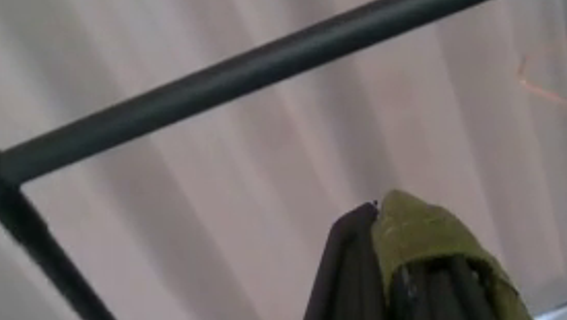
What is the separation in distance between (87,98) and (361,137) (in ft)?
1.583

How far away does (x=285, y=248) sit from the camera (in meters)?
1.368

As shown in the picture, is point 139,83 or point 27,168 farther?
point 139,83

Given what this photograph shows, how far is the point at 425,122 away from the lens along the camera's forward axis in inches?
48.33

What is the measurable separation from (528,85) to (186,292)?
0.768 meters

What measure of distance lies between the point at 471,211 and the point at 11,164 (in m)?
1.050

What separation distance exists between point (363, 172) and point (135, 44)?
46.3 cm

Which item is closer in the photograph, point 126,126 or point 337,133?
point 126,126

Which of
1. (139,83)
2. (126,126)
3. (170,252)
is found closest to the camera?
(126,126)

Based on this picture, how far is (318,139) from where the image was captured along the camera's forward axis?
48.06 inches

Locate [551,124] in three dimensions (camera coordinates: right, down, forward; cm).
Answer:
(49.6, -6.4, 121.6)

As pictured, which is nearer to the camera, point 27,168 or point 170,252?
point 27,168

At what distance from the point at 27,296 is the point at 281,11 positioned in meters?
0.806

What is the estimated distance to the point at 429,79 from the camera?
118.1 centimetres

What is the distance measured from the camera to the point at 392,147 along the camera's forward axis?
4.138ft

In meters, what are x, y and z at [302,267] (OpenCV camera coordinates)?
(0.043, 0.226, 1.384)

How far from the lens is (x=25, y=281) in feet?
4.568

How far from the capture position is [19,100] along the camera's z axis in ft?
3.784

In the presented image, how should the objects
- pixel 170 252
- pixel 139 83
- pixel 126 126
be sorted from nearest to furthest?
pixel 126 126 < pixel 139 83 < pixel 170 252

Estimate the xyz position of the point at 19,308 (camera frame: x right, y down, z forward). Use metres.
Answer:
(-0.549, 0.314, 1.409)

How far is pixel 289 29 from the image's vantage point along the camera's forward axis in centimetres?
111.6

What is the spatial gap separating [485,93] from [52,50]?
0.740 metres

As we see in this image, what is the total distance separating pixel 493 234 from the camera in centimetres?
135.1
